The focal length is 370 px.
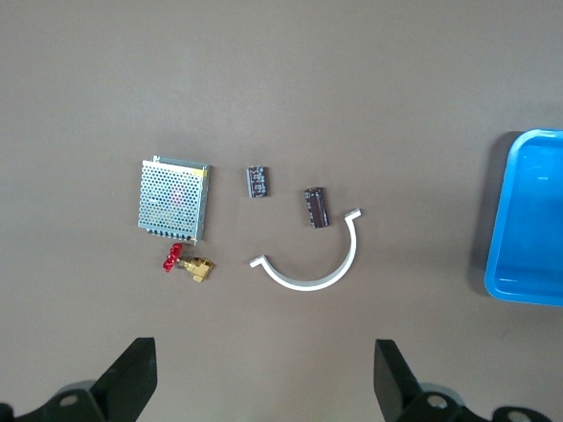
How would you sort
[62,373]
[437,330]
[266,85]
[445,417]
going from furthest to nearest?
[62,373]
[437,330]
[266,85]
[445,417]

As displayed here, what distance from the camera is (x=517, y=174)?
562mm

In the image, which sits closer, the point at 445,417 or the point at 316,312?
the point at 445,417

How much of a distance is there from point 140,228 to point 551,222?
26.49 inches

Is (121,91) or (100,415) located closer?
(100,415)

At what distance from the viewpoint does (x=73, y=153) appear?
2.080ft

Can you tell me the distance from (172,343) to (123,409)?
0.600m

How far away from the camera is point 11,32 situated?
610 millimetres

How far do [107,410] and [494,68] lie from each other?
2.064 ft

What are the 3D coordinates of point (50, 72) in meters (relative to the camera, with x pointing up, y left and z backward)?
(0.227, 0.378, -0.614)

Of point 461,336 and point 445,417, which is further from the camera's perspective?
point 461,336

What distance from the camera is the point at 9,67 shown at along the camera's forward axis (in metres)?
0.620

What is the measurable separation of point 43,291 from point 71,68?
0.400 meters

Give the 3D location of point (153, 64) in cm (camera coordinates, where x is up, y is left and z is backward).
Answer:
(23.2, 20.3, -59.5)

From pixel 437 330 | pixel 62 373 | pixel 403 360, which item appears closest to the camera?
pixel 403 360

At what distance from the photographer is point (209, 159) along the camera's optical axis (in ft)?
2.008

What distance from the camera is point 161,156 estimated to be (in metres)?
0.619

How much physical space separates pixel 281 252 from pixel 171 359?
29.5cm

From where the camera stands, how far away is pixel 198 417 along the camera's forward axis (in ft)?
2.291

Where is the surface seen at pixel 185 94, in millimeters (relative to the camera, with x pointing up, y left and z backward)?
(186, 153, -598)

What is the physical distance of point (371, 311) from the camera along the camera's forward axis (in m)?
0.627

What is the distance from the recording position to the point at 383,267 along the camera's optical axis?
61.2 cm

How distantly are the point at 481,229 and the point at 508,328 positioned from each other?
18.1 cm
